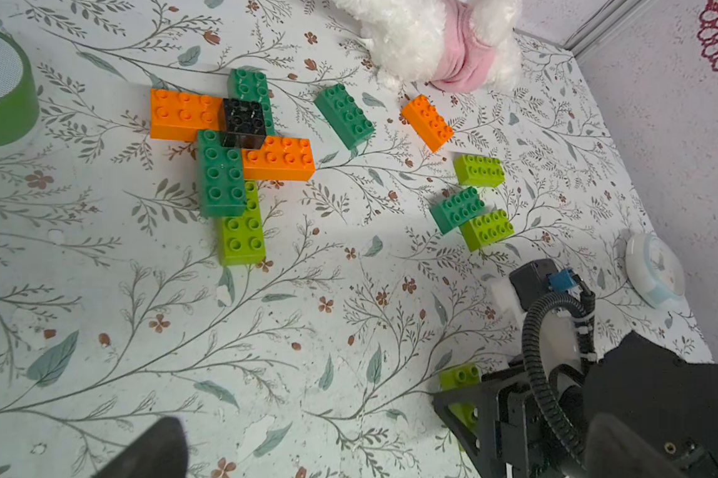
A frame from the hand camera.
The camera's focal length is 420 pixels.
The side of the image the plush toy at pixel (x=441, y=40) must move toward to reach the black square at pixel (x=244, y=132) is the left.
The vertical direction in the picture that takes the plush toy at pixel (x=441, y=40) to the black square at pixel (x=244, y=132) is down.
